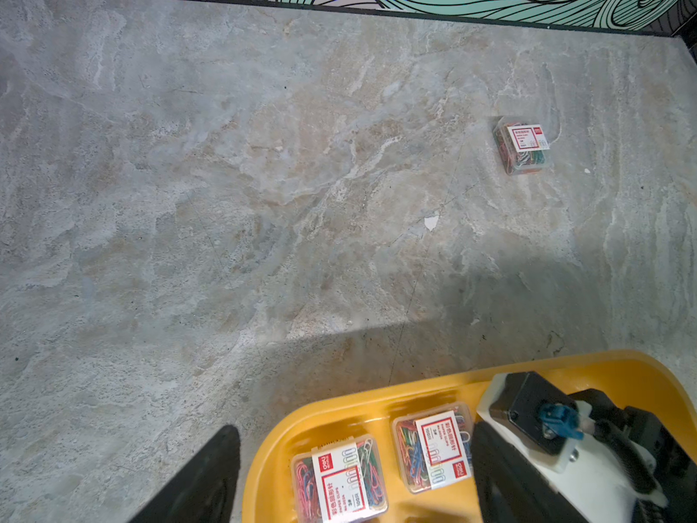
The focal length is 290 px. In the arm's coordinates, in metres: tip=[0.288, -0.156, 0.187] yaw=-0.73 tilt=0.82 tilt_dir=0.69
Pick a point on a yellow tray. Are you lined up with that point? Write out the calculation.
Yellow tray: pixel (623, 373)
Spot straight below the gripper: (330, 404)
Error right in the picture ≈ 0.259 m
Error up in the picture ≈ 0.017 m
Picture right, in the arm's axes = (cos(yaw), sin(yaw)) = (cos(-0.73), sin(-0.73)) = (0.745, -0.667)
Picture up, in the arm's axes = (-sin(yaw), cos(yaw)) = (0.667, 0.745)
Move = error right × picture right + error up × picture up = 0.259 × (0.745, -0.667) + 0.017 × (0.667, 0.745) = (0.204, -0.160) m
Goal = tip + move = (0.288, -0.156) + (0.204, -0.160) = (0.492, -0.316) m
Distance to move = √(0.204² + (-0.160)²) = 0.259 m
Lined up (within 0.02 m)? 0.259 ≥ 0.02, so no
